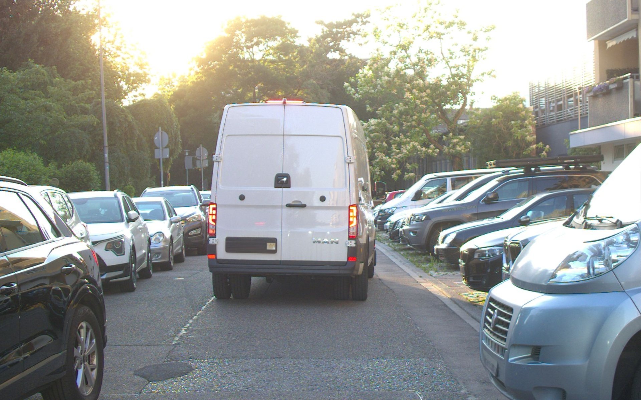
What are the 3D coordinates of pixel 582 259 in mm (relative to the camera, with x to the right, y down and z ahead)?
(1483, 357, 6435)

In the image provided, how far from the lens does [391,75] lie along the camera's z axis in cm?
6878

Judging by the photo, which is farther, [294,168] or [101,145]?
[101,145]

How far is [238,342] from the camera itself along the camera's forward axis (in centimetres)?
1119

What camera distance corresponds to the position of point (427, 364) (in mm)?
9986

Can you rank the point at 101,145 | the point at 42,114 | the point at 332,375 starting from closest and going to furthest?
the point at 332,375, the point at 42,114, the point at 101,145

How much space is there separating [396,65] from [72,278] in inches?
2506

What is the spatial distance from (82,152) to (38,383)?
41.1 m

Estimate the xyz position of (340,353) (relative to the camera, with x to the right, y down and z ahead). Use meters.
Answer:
(0.20, 1.44, 10.50)

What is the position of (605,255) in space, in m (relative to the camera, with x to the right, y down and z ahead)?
(1.64, 0.34, 6.52)

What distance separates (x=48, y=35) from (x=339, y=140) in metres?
41.8

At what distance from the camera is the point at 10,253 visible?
668 centimetres

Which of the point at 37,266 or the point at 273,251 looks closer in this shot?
the point at 37,266

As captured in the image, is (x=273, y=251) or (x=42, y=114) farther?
(x=42, y=114)

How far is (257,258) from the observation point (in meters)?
14.3

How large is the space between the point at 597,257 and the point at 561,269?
0.71 feet

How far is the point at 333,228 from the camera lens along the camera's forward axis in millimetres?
14100

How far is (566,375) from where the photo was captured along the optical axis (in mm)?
6286

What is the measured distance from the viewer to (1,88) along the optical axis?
37.8 m

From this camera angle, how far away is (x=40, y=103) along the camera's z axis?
40.0m

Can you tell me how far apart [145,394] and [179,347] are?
2.47 metres

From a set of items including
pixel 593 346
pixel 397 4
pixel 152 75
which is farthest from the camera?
pixel 152 75

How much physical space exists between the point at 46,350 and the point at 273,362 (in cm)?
348
